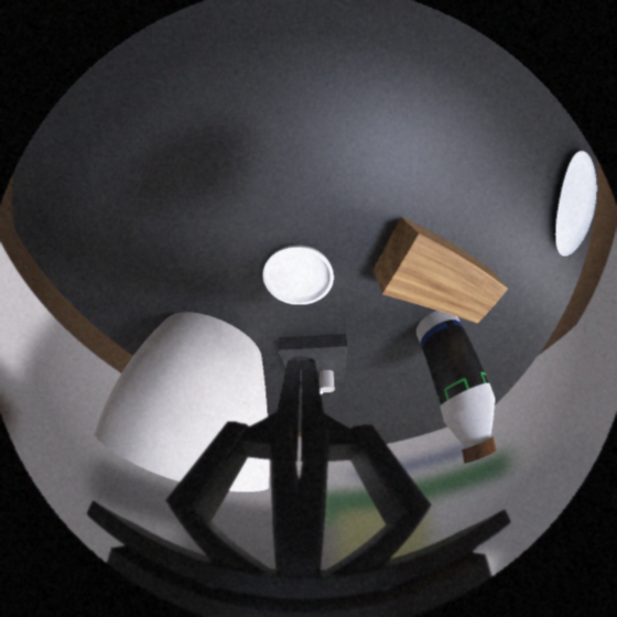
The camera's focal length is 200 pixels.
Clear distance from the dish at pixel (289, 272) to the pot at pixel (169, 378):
6.5 cm
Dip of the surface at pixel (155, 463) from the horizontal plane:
88 degrees
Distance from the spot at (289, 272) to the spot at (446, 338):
15.0 cm
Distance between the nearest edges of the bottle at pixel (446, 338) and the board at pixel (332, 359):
7.9 cm
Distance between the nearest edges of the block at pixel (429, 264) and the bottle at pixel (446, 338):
1.3 cm
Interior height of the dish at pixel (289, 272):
0.6 cm
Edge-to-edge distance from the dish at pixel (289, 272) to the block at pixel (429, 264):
3.1 cm
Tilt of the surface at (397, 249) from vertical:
0 degrees
